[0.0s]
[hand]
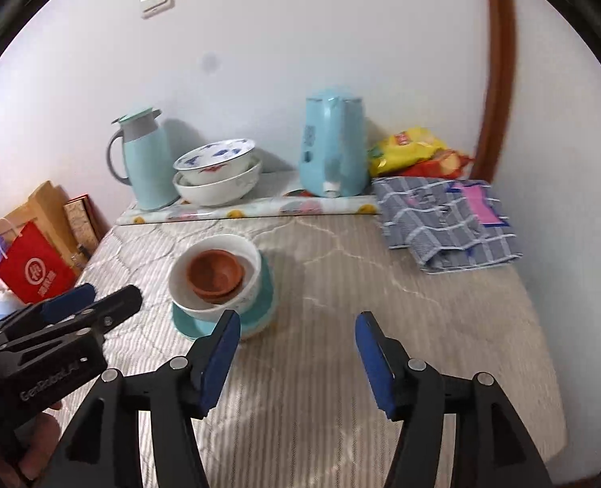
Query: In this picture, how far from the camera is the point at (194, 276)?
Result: Around 28.5 centimetres.
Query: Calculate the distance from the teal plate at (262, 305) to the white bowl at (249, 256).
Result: Around 6.5 centimetres.
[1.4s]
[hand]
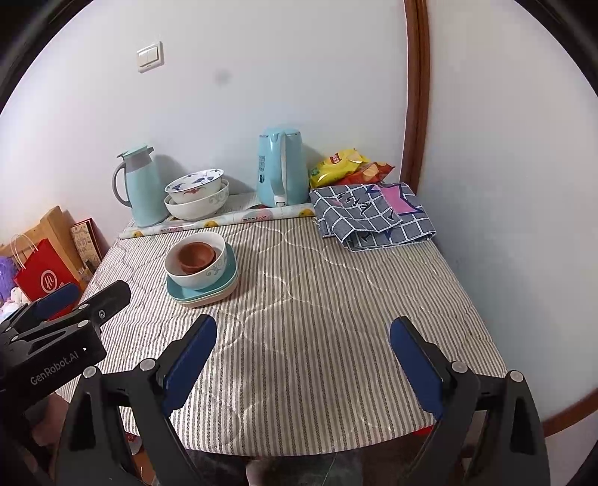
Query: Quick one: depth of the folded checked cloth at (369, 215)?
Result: Around 51.5 centimetres.
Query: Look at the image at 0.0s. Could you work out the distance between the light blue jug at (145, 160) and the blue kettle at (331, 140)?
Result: Around 40.2 centimetres.
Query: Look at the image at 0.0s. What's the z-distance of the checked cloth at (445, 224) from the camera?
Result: Around 37.2 centimetres.
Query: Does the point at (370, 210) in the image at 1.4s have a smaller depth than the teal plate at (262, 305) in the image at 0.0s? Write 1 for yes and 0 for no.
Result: 0
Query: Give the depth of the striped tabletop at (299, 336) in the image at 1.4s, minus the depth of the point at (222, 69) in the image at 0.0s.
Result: -10.0 centimetres.
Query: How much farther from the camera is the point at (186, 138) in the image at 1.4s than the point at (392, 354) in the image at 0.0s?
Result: 49.5 centimetres.
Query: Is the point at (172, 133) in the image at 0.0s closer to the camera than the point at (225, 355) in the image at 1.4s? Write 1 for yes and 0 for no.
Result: 0
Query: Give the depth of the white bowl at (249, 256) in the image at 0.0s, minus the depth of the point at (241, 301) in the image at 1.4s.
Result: -8.0 centimetres.
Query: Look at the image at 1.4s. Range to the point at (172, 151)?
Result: Around 59.2 centimetres.
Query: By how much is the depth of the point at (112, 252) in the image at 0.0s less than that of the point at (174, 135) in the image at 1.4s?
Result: 13.2 centimetres.
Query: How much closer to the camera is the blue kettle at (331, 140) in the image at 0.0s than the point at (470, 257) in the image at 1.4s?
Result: 13.0 centimetres.
